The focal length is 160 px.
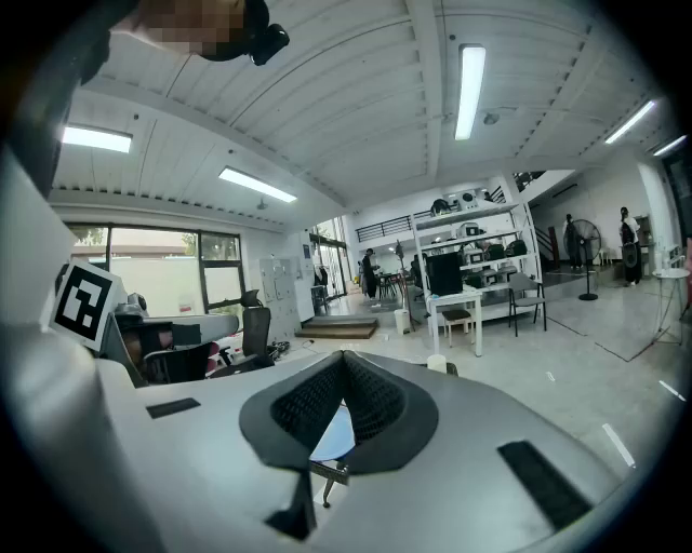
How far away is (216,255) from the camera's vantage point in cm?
277.4

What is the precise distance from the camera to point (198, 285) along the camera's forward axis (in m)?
2.38

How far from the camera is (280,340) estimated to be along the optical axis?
309.0 cm

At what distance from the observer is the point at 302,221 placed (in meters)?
3.95

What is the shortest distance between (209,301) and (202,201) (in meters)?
1.82

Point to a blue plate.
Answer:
[332,432]

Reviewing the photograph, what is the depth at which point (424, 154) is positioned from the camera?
2.13 meters

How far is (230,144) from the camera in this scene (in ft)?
3.96

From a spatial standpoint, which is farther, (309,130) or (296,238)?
(296,238)

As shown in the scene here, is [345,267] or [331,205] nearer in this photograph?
[331,205]

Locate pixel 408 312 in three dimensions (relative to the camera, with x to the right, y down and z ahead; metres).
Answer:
(1.074, 0.696, 2.683)

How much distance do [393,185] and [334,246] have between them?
2.86 meters

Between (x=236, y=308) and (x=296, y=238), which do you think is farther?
(x=296, y=238)

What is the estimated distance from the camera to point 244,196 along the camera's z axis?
2.37 m

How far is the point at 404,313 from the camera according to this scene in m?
2.66

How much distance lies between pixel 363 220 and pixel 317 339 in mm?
3858

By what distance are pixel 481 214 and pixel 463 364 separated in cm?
233.1

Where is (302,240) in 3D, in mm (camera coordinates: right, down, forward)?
(-1361, -1002, 4898)
